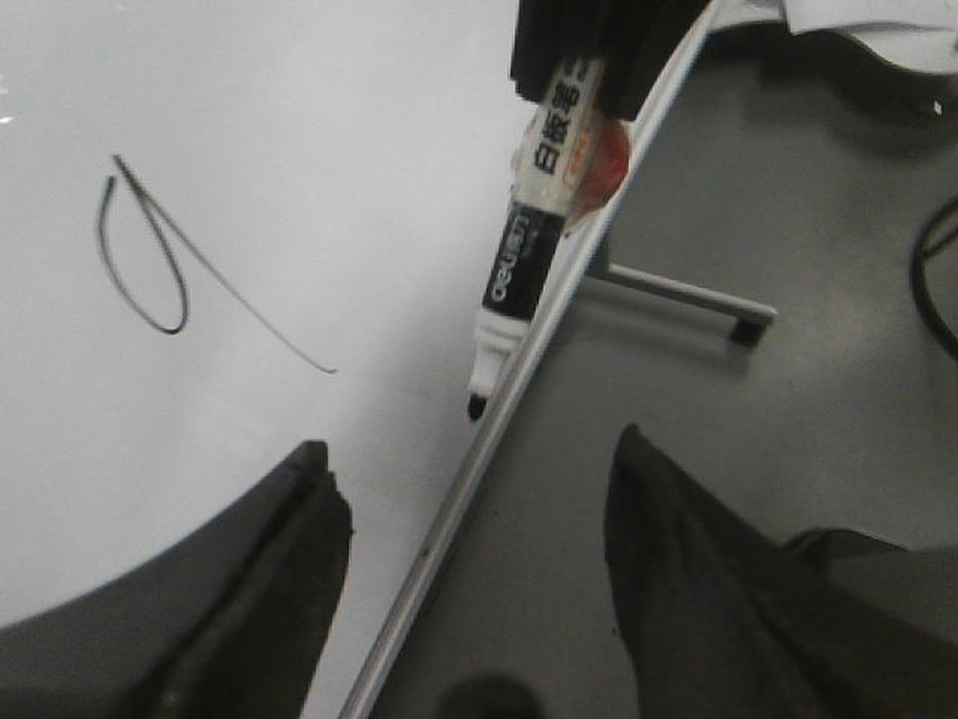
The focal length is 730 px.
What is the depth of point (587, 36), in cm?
16.6
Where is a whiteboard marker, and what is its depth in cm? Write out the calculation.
Location: (560, 138)
Opposite edges: (504, 227), (556, 246)
Size in the image = sqrt((556 - 504)^2 + (246 - 227)^2) = 55 px
Physical size: about 1.4 cm
Depth = focal length * physical size / size in the image = 730 * 1.4 / 55 = 18.6 cm
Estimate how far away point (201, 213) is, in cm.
34.7
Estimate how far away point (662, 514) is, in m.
0.100
